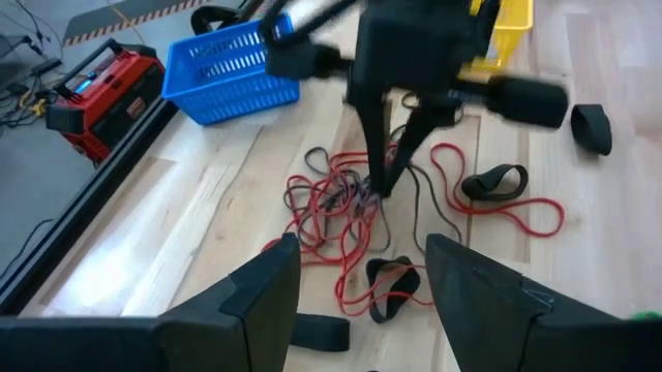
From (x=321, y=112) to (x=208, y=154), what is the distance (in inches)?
5.26

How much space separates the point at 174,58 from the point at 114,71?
130.2cm

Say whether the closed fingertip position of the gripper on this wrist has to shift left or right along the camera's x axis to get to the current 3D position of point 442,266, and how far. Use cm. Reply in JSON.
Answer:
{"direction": "right", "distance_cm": 1.9}

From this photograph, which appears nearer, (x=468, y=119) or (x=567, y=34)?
(x=468, y=119)

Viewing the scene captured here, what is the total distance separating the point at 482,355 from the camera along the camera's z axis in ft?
0.240

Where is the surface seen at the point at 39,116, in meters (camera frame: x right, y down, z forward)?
(-1.782, -0.441, 2.008)

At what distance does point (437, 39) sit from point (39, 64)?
126.58 inches

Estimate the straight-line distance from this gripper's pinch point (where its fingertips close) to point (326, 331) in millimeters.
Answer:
142

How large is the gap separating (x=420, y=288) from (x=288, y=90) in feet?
0.832

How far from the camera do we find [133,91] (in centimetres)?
145.4

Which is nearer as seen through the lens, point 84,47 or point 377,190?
point 377,190

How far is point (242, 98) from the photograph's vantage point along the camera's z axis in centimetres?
37.2

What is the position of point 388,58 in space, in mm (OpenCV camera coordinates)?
(28, -67, 171)

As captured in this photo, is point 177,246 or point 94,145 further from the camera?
point 94,145

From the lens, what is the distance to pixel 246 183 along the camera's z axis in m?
0.336

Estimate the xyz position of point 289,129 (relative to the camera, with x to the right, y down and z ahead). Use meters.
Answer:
(-0.050, -0.066, 0.372)

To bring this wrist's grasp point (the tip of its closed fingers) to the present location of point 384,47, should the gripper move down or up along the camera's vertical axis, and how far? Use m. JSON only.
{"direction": "up", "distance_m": 0.091}

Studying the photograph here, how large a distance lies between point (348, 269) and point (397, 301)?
4.6cm

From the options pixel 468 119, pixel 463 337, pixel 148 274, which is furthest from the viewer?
pixel 468 119

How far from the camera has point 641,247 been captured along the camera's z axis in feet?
0.791

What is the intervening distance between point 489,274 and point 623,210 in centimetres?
26.6

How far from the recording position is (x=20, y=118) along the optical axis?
2.035m

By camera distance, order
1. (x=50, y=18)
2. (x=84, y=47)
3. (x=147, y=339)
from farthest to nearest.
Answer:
1. (x=50, y=18)
2. (x=84, y=47)
3. (x=147, y=339)

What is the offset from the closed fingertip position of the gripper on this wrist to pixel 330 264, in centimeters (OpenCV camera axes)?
(-1.3, 4.2, 16.2)

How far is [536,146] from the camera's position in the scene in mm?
307

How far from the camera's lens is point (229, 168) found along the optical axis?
351 millimetres

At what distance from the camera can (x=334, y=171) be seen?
326mm
